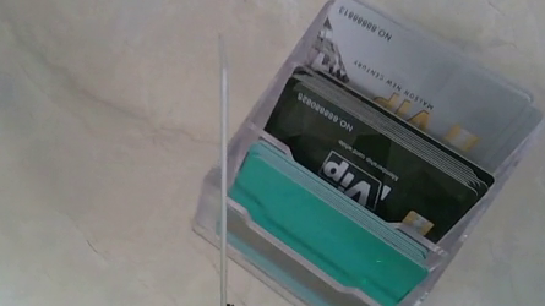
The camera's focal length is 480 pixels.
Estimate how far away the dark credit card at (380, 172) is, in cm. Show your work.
Physical span ~ 8.9 cm
Endpoints: (274, 110), (459, 218)
Span in pixels = sqrt((459 - 274)**2 + (218 - 110)**2) = 214 px
Distance = focal length * physical span / span in pixels = 480 * 8.9 / 214 = 20.0 cm
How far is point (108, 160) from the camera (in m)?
0.27
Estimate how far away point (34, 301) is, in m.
0.25
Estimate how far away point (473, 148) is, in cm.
19.6
